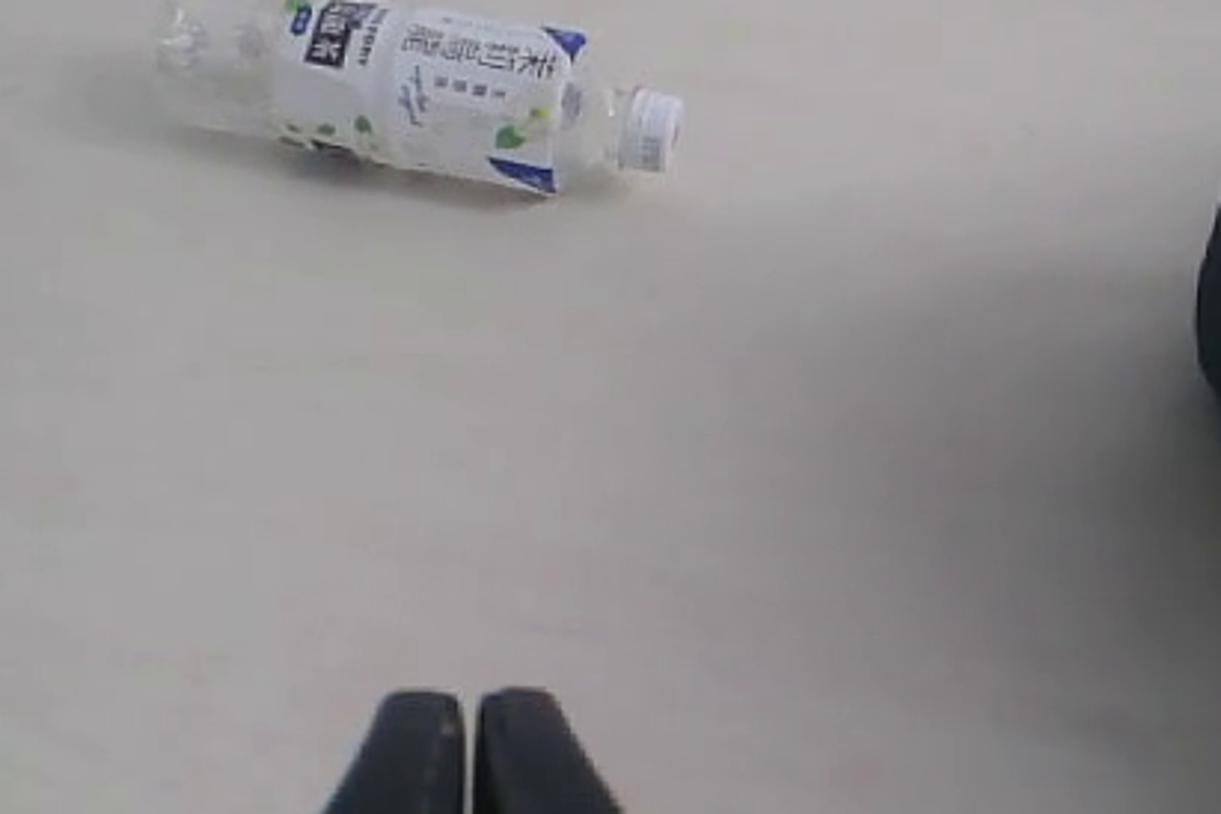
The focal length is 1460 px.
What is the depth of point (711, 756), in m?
0.410
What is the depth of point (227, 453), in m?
0.497
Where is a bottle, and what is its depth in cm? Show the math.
Location: (417, 90)
Opposite edges: (158, 44), (680, 131)
Size in pixels = √((680 - 158)² + (131 - 44)²) = 529 px
Actual size ≈ 21.5 cm
Depth = focal length · actual size / size in pixels = 1460 · 21.5 / 529 = 59.3 cm
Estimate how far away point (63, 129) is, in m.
0.633
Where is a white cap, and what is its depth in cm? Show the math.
Location: (655, 114)
Opposite edges: (644, 171), (657, 92)
Size in pixels = √((657 - 644)² + (171 - 92)²) = 80 px
Actual size ≈ 3.0 cm
Depth = focal length · actual size / size in pixels = 1460 · 3.0 / 80 = 54.8 cm
